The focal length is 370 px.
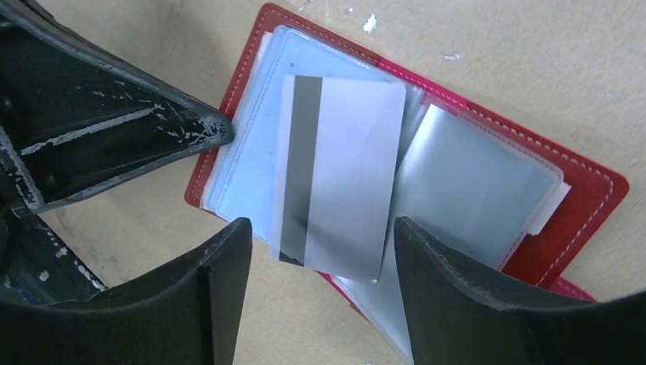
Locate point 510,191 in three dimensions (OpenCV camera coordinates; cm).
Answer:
(6.9, 0.3, 13.5)

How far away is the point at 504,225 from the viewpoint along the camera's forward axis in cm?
13.7

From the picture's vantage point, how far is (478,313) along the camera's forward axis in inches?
2.64

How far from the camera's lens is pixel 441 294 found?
0.290 feet

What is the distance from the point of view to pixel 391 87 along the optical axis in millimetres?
147

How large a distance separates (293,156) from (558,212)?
0.357ft

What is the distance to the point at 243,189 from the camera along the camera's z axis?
0.179 meters

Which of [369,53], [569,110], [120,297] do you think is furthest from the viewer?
[369,53]

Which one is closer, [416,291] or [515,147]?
[416,291]

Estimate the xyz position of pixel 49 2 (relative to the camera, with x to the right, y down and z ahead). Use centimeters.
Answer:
(-16.6, -11.0, 22.5)

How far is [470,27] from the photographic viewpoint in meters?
0.143

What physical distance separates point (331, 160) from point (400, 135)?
0.031 meters

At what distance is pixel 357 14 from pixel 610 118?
0.343ft

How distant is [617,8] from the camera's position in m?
0.125

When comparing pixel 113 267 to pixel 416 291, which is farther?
pixel 113 267

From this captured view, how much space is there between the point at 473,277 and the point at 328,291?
0.113m

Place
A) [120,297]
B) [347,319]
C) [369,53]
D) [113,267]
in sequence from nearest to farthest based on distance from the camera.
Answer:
[120,297], [369,53], [347,319], [113,267]

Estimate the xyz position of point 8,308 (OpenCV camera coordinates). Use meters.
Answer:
(-0.034, 0.014, 0.040)

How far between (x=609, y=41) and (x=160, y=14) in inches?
7.95

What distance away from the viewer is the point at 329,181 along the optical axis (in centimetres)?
16.1

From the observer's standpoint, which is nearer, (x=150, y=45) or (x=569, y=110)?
(x=569, y=110)

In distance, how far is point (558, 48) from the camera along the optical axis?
0.438 ft

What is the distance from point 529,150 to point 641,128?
0.118 ft
